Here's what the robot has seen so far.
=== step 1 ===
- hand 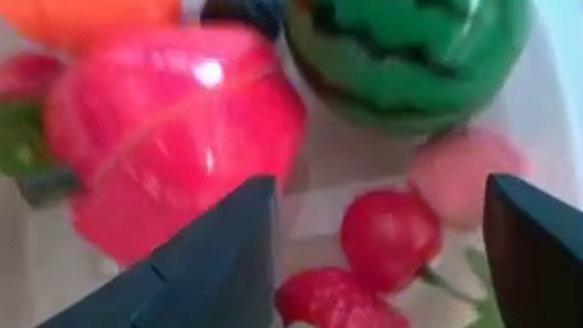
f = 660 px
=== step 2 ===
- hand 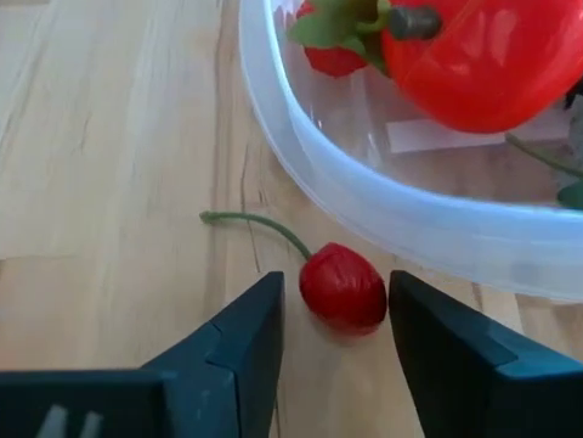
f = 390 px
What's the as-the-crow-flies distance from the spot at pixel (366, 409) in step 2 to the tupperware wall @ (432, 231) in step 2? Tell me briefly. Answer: ~2.2 in
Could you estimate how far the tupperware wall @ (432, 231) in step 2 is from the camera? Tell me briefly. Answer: Depth: 3.3 in.
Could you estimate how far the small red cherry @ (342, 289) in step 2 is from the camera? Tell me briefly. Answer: 4.0 in or so.
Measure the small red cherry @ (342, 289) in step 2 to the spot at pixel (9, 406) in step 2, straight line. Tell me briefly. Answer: The distance is about 3.0 in.
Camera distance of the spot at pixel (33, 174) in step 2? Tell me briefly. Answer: Approximately 5.8 in.
